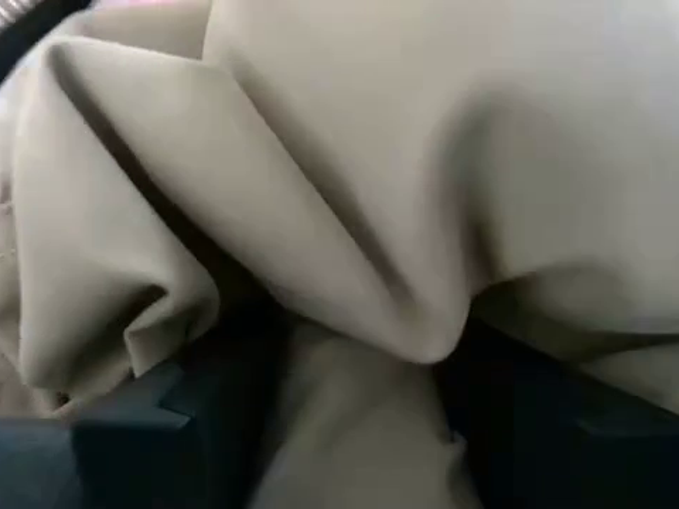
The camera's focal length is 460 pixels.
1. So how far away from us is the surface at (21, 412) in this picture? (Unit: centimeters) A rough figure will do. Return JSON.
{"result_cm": 10}
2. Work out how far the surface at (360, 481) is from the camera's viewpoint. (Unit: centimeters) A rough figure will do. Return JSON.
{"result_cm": 8}
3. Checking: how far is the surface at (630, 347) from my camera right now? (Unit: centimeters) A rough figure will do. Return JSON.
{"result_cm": 8}
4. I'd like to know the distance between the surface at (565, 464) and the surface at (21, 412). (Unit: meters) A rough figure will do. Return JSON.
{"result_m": 0.11}
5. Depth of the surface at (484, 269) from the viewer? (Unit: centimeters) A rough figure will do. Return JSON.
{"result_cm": 8}
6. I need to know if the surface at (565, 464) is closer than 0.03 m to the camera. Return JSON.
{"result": false}
